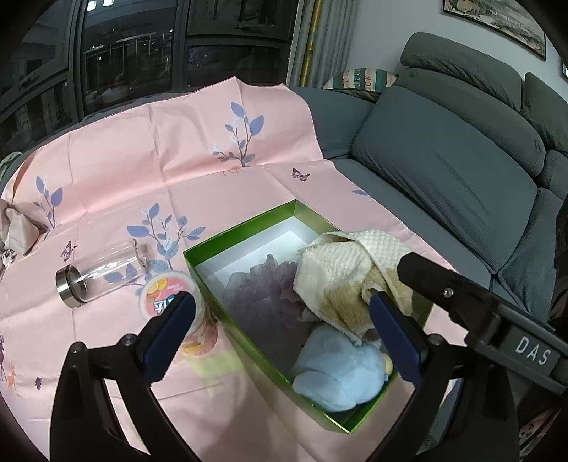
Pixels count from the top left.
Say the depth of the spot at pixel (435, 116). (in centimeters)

Depth: 52.7 centimeters.

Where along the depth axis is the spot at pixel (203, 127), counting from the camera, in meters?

Depth: 0.490 meters.

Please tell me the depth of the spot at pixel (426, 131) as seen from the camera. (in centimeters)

Looks like 54.0 centimeters.

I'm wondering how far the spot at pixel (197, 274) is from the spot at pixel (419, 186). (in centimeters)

They're about 63.1 centimeters apart.

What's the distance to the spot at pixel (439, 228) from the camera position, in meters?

It's roughly 0.524 meters from the lens.

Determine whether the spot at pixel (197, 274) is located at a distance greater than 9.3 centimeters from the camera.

Yes.

